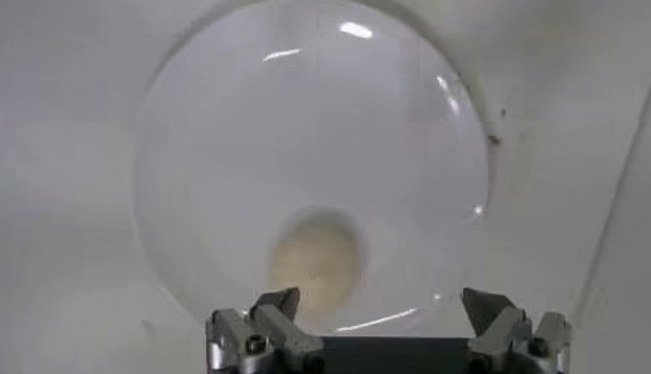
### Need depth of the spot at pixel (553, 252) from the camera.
423 millimetres.

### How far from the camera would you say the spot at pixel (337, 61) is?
378 millimetres.

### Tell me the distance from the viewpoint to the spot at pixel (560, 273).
425 millimetres.

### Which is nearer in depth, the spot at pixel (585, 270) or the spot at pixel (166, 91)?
The spot at pixel (166, 91).

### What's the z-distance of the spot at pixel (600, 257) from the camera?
426 millimetres.

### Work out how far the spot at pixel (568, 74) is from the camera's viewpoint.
409 millimetres.

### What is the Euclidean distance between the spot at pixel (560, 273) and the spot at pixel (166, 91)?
416 millimetres.

